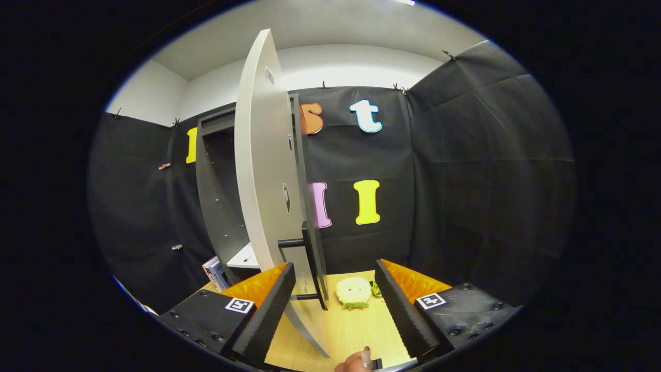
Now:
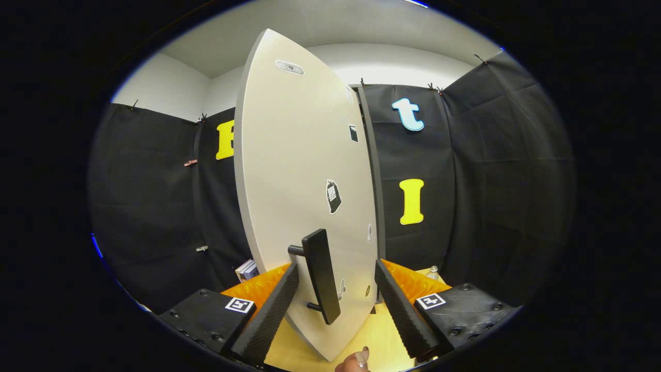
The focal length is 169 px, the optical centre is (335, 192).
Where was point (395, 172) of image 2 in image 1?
[350, 173]
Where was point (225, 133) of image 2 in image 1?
[193, 138]
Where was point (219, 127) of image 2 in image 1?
[189, 132]
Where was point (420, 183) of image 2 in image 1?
[376, 184]
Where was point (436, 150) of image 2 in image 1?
[393, 151]
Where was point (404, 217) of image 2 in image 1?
[359, 217]
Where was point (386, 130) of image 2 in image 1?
[341, 133]
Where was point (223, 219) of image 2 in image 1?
[193, 219]
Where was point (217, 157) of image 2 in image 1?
[186, 161]
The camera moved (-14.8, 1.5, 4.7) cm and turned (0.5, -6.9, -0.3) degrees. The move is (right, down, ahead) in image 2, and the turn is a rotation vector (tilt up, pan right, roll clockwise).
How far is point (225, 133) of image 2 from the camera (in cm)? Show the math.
Same point in image 1: (193, 138)
Lens distortion: too large to triangulate
Depth by eye ≈ 88.1 cm
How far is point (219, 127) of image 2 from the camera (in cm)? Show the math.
Same point in image 1: (189, 132)
Lens distortion: too large to triangulate
Depth by eye ≈ 88.5 cm
